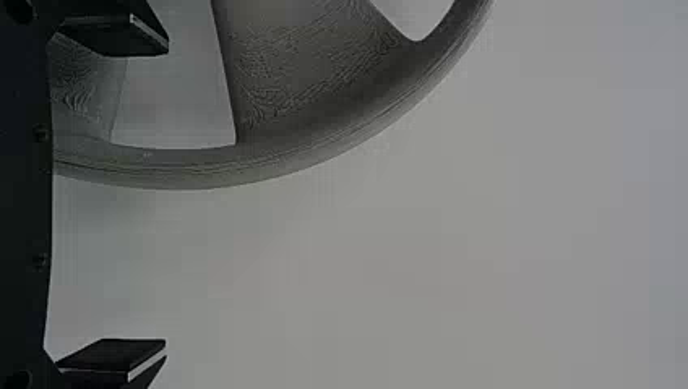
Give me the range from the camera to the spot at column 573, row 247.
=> ~241 mm
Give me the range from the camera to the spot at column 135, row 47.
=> ~125 mm
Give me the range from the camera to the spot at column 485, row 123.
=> ~234 mm
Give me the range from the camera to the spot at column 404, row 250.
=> ~234 mm
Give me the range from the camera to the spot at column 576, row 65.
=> ~236 mm
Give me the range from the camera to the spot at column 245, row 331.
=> ~229 mm
